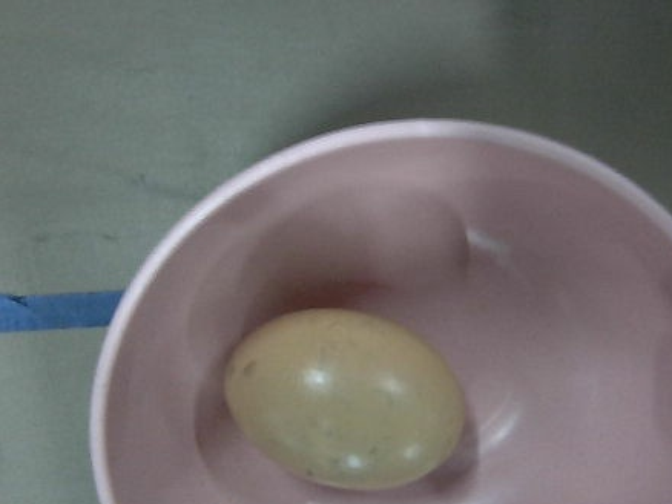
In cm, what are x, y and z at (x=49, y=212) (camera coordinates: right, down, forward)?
(-7.5, -1.0, 19.4)

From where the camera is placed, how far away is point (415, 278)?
18.6 cm

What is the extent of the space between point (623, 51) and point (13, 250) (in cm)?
16.8

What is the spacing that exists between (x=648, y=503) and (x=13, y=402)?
0.562 ft

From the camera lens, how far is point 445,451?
6.67 inches

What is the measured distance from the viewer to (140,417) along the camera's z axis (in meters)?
0.16

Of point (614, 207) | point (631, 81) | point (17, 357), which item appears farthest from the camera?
point (17, 357)

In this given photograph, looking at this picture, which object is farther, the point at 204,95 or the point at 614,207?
the point at 204,95

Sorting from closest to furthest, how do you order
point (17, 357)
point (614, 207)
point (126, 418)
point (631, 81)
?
point (614, 207), point (126, 418), point (631, 81), point (17, 357)

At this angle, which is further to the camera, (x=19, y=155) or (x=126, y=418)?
(x=19, y=155)

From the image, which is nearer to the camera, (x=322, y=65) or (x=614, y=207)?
(x=614, y=207)

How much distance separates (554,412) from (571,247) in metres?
0.05

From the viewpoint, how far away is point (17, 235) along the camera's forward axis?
0.20 metres

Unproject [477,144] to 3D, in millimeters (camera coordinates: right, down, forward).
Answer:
(26, -20, 131)

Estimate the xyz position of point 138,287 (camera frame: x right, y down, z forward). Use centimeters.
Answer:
(-3.7, 0.7, 13.8)

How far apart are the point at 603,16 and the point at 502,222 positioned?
2.28 inches

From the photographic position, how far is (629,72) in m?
0.18

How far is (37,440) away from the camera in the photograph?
21.0cm

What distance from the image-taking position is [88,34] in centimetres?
18.3

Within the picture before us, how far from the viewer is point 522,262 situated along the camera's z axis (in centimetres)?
17.9

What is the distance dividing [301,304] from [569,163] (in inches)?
3.40

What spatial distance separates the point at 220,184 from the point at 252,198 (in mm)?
52

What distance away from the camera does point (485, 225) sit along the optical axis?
17.7cm
